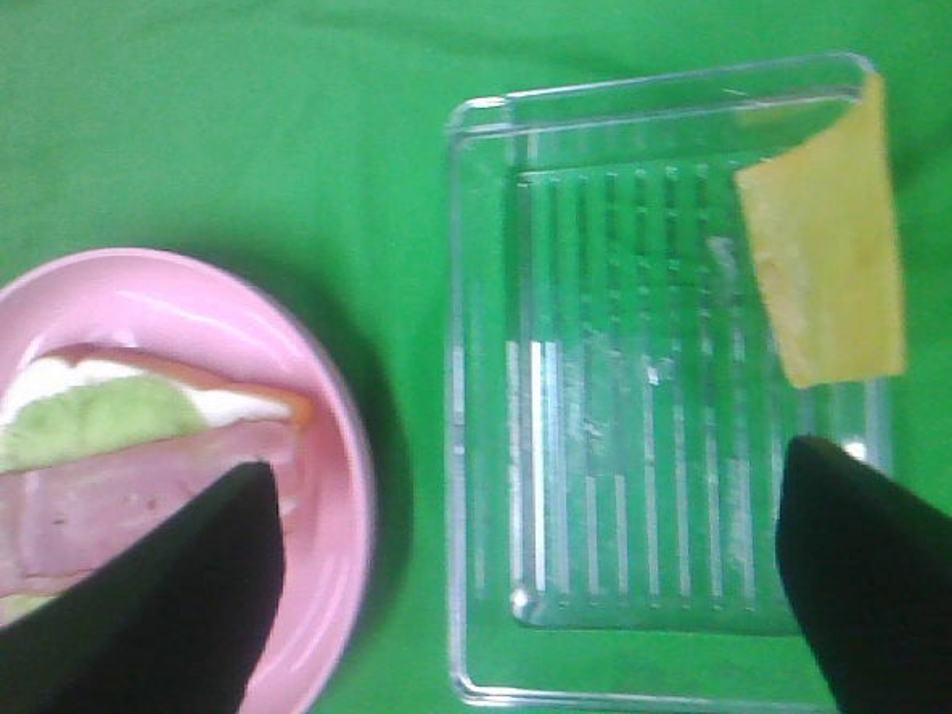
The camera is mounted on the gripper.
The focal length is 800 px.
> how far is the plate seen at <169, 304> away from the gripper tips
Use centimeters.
The straight-line distance between the gripper tips and the plate seen at <169, 304> is 25.9 centimeters.
